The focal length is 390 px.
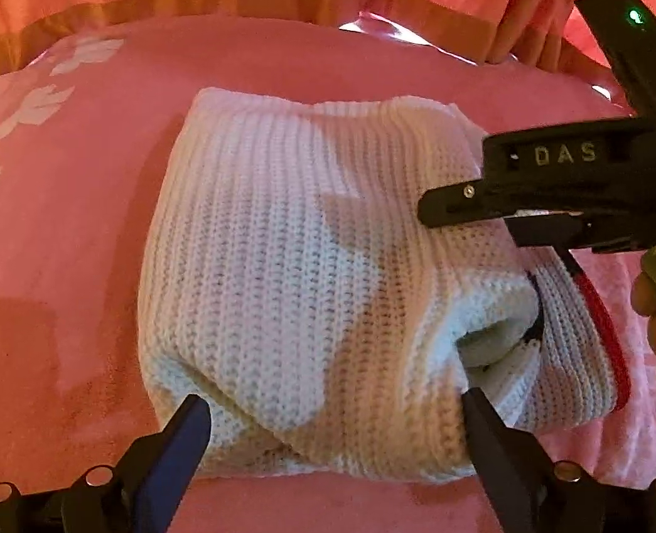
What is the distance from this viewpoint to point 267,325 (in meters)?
0.153

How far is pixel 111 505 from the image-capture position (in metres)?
0.064

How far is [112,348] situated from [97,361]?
12 millimetres

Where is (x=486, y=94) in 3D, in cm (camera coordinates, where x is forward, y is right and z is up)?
(43.6, 20.2, 22.5)

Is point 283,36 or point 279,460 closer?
point 279,460

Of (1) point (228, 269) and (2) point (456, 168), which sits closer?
(1) point (228, 269)

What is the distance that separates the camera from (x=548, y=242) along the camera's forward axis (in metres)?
0.198

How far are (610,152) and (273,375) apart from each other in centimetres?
14.4

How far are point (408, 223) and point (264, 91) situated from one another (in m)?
0.267

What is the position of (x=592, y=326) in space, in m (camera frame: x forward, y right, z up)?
(0.181, 0.151, -0.031)

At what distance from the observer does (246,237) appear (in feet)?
0.574

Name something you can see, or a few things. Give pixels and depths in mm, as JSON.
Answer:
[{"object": "white ribbed knit sweater", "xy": [308, 272], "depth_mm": 168}, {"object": "pink blanket", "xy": [38, 260], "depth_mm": 221}]

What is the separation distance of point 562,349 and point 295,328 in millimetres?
141

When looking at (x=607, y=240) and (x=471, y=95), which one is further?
(x=471, y=95)

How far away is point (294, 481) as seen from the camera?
170 millimetres

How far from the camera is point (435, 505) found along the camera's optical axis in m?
0.169

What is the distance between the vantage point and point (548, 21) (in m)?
0.447

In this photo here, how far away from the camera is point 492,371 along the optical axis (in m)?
0.161
